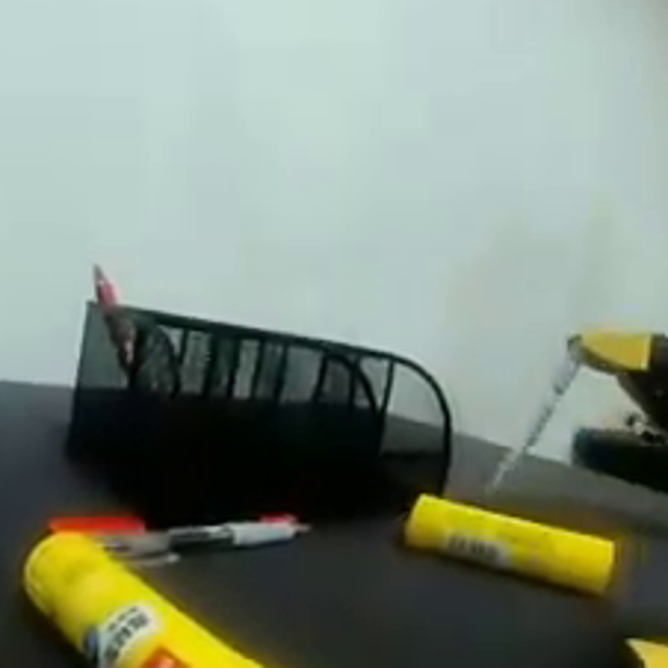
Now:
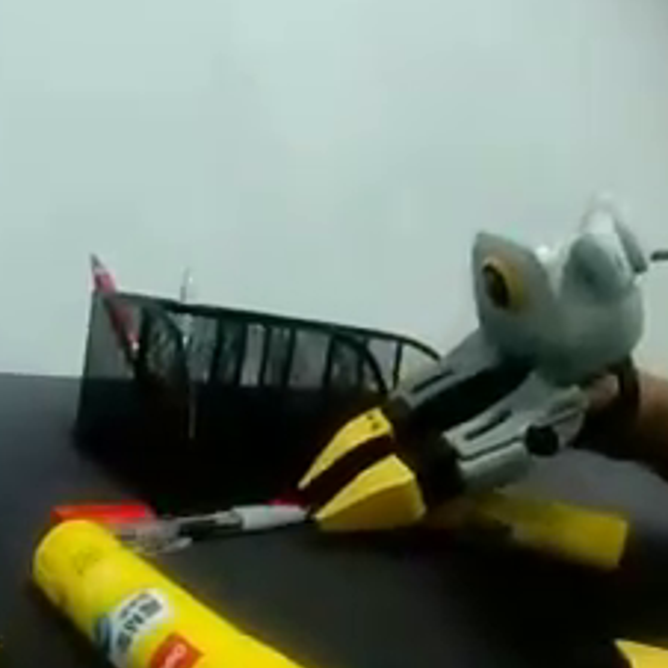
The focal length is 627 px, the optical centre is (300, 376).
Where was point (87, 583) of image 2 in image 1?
[76, 596]
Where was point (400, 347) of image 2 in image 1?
[392, 365]
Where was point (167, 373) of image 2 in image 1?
[159, 385]
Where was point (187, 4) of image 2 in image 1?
[190, 17]
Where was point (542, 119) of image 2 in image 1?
[540, 141]
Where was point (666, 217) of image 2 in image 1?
[661, 240]
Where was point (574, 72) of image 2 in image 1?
[573, 94]
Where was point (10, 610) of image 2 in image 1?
[1, 616]
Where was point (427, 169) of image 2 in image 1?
[423, 189]
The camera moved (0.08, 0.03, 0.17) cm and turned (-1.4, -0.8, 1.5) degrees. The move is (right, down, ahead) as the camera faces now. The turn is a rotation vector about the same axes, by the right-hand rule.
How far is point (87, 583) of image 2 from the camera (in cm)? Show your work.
Same point in image 1: (76, 596)
Lens distortion: too large to triangulate
Depth by eye ≈ 16.1 cm
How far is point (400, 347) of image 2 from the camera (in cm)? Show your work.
Same point in image 1: (392, 365)
Lens distortion: small
Without the rotation = (392, 365) rotated by (1.4, 0.8, -1.5) degrees = (401, 347)
Shift in x = 401 - 400 = 1 px, too small to triangulate
Depth by eye ≈ 47.3 cm
